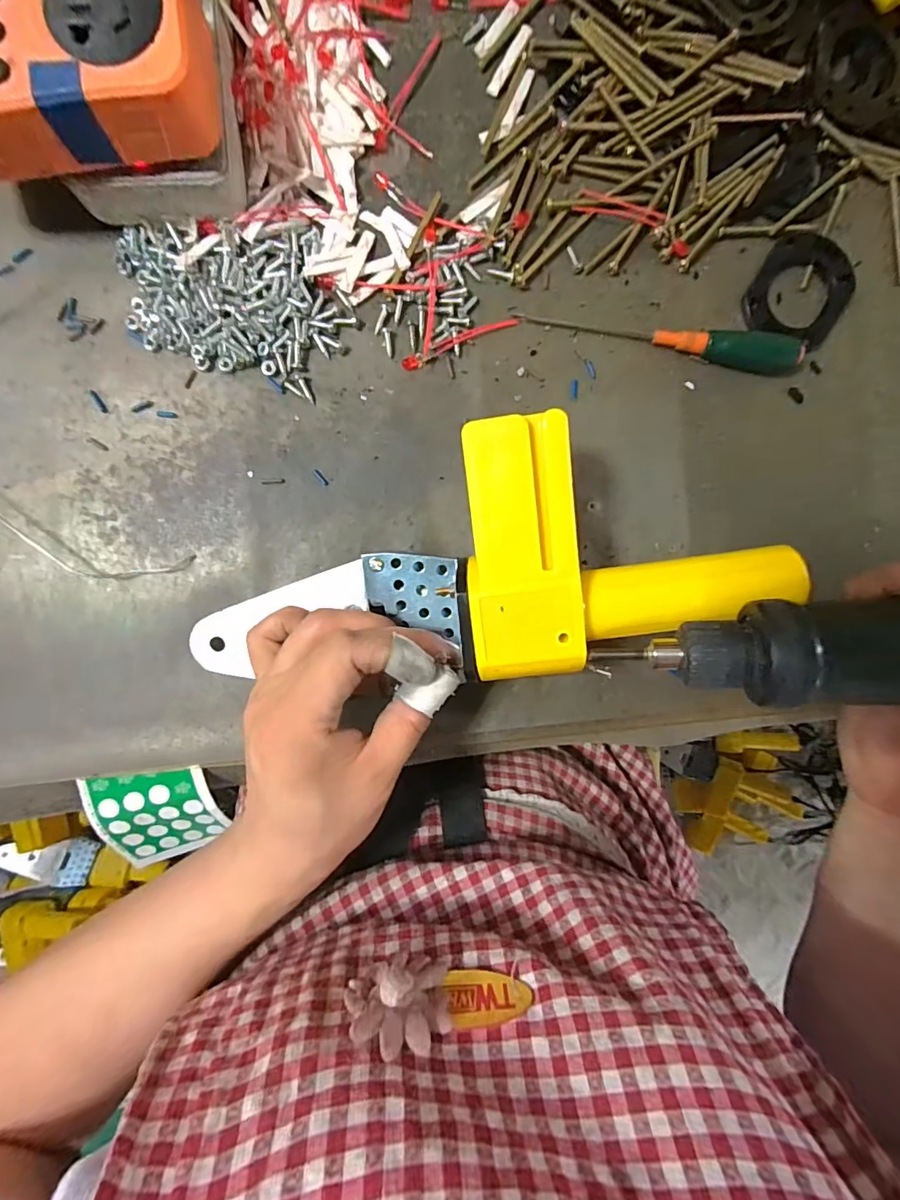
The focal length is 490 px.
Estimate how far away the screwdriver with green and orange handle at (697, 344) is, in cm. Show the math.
Endpoints: (518, 322), (797, 339)
Physical span ~ 14.5 cm
Span in the image = sqrt((797 - 518)**2 + (339 - 322)**2) = 280 px
Distance = focal length * physical span / span in the image = 490 * 14.5 / 280 = 25.4 cm
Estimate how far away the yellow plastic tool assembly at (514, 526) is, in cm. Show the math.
Endpoints: (190, 643), (803, 557)
Physical span ~ 27.5 cm
Span in the image = sqrt((803 - 190)**2 + (643 - 557)**2) = 619 px
Distance = focal length * physical span / span in the image = 490 * 27.5 / 619 = 21.8 cm
